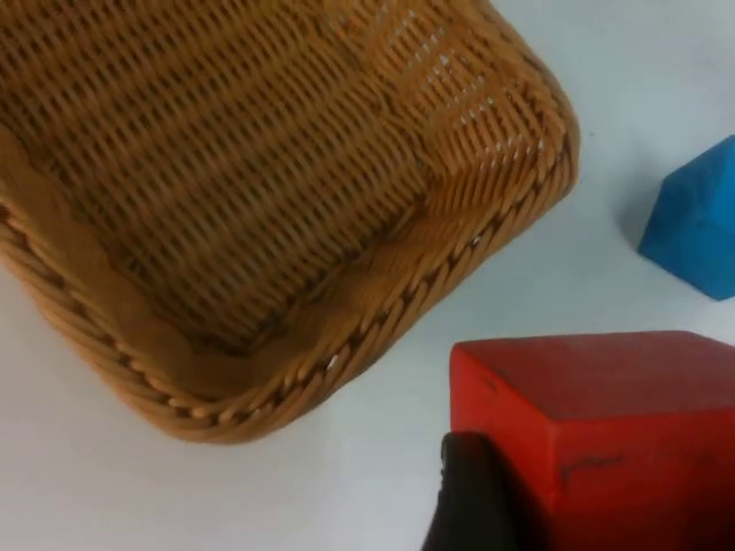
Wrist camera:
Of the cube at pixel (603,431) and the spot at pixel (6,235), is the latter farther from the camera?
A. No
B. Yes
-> B
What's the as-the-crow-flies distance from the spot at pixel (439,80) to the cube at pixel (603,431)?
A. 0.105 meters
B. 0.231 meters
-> B
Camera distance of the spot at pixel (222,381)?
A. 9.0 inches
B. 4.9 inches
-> A
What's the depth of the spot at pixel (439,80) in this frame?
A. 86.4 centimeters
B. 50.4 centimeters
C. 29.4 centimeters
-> C
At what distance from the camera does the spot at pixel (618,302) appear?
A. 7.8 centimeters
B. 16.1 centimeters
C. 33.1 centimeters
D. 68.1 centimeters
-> C
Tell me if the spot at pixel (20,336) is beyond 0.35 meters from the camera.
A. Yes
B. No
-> B
